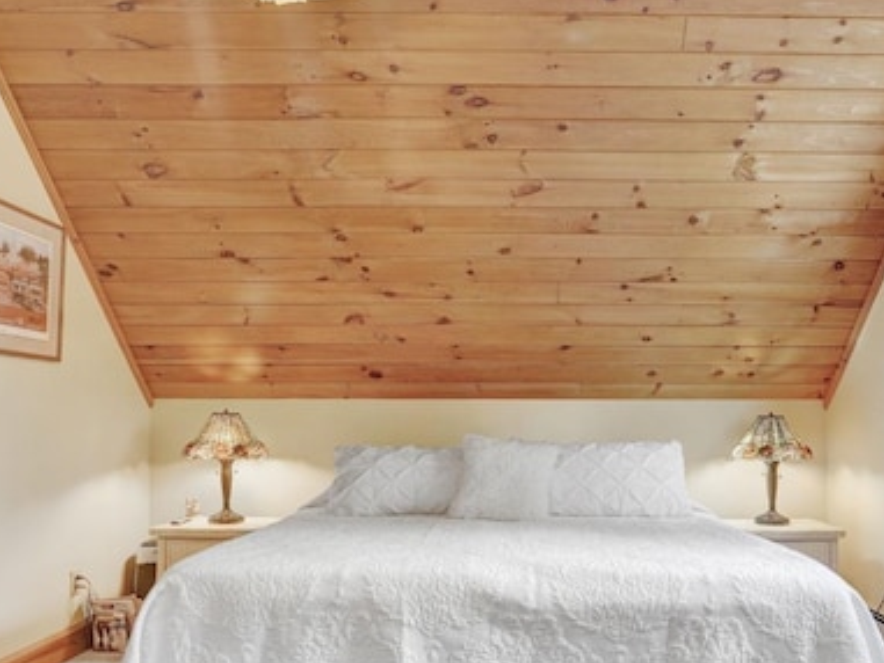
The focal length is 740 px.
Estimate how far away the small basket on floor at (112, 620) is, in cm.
311.9
